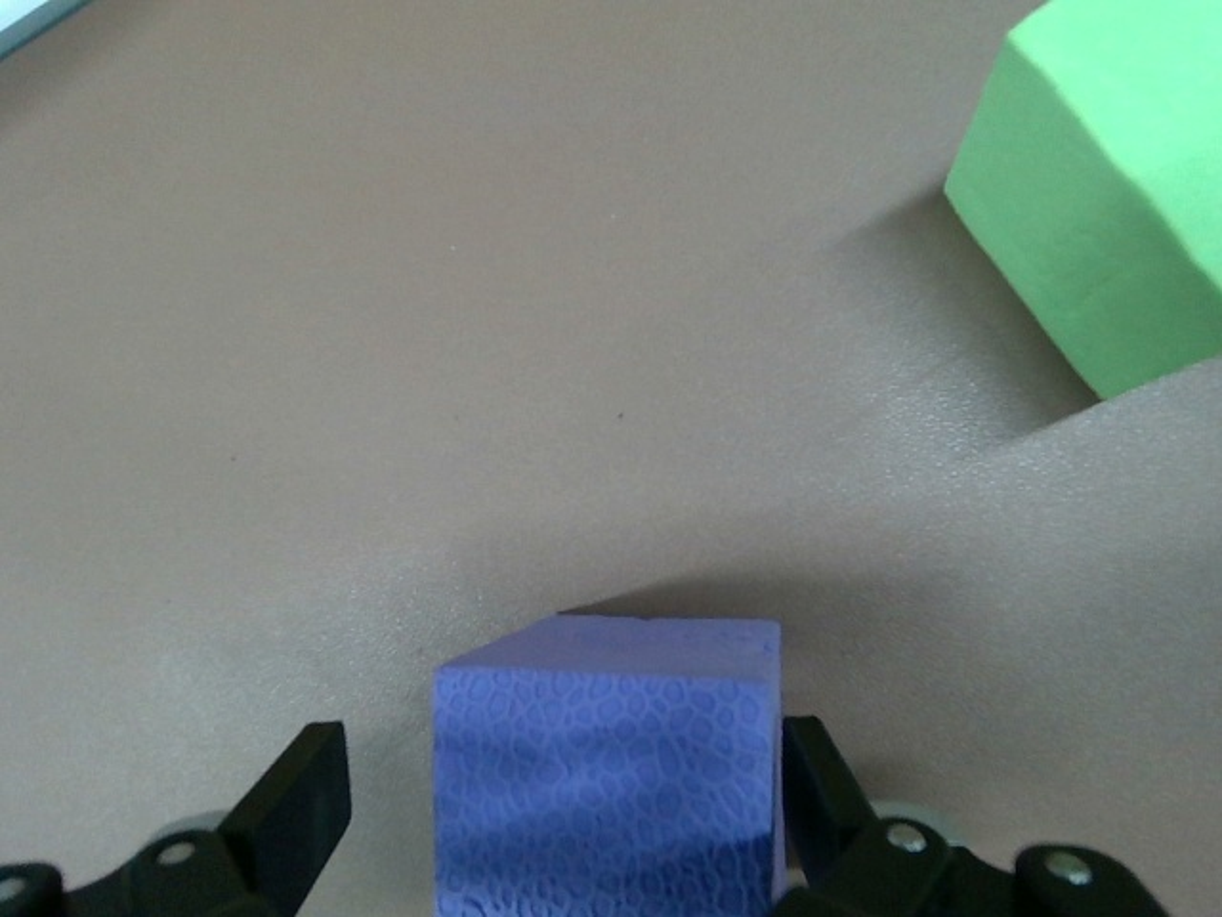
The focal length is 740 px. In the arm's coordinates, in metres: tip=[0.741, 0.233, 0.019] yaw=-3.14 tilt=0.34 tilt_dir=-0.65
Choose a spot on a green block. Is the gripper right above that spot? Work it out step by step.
Green block: pixel (1108, 182)
Spot straight below the gripper: (566, 730)
Offset right in the image ~ 0.101 m
Offset up in the image ~ 0.097 m
Image right, in the arm's axes = (cos(yaw), sin(yaw)) = (cos(-3.14), sin(-3.14)) = (-1.000, -0.002)
Image up, in the arm's axes = (-sin(yaw), cos(yaw)) = (0.002, -1.000)
Move = offset right * image right + offset up * image up = 0.101 * (-1.000, -0.002) + 0.097 * (0.002, -1.000) = (-0.101, -0.097) m
New position = tip + move = (0.741, 0.233) + (-0.101, -0.097) = (0.640, 0.136) m
Length of the move = sqrt((-0.101)**2 + (-0.097)**2) = 0.140 m
Lined up (within 0.02 m)? 0.140 >= 0.02, so no
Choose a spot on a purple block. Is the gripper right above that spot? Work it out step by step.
Purple block: pixel (608, 767)
Spot straight below the gripper: (566, 730)
Offset right in the image ~ 0.022 m
Offset up in the image ~ 0.007 m (as if seen from straight overhead; perspective puts the point's pixel below the landing spot)
Image right, in the arm's axes = (cos(yaw), sin(yaw)) = (cos(-3.14), sin(-3.14)) = (-1.000, -0.002)
Image up, in the arm's axes = (-sin(yaw), cos(yaw)) = (0.002, -1.000)
Move = offset right * image right + offset up * image up = 0.022 * (-1.000, -0.002) + 0.007 * (0.002, -1.000) = (-0.022, -0.007) m
New position = tip + move = (0.741, 0.233) + (-0.022, -0.007) = (0.719, 0.226) m
Length of the move = sqrt((-0.022)**2 + (-0.007)**2) = 0.023 m
Lined up (within 0.02 m)? 0.023 >= 0.02, so no
